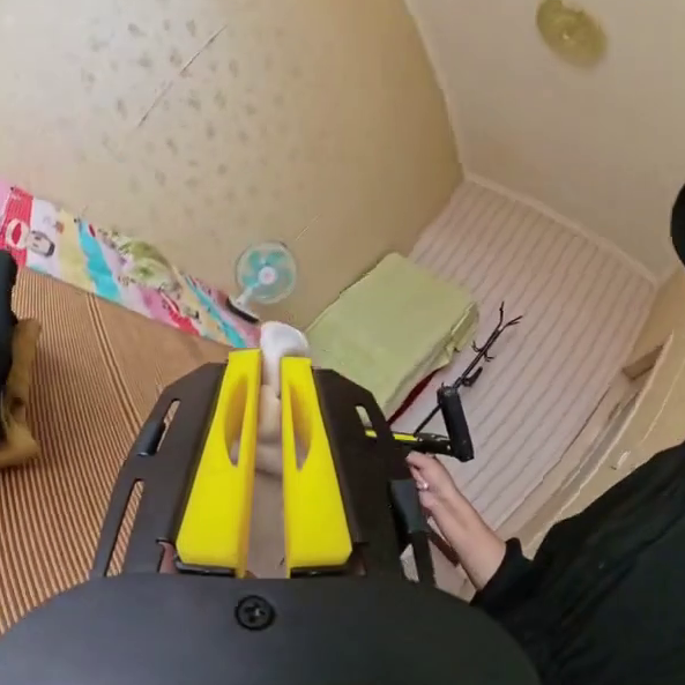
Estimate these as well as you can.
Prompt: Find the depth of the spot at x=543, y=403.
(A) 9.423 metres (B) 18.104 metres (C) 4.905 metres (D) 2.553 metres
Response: D

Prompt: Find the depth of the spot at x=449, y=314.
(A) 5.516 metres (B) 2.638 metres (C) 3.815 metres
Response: B

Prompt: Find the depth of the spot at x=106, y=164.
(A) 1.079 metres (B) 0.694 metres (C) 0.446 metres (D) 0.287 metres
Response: A

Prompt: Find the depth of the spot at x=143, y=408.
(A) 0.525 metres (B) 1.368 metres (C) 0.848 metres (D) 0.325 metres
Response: A

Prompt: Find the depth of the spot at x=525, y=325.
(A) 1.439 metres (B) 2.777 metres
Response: B

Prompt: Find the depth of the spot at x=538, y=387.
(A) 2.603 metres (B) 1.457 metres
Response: A

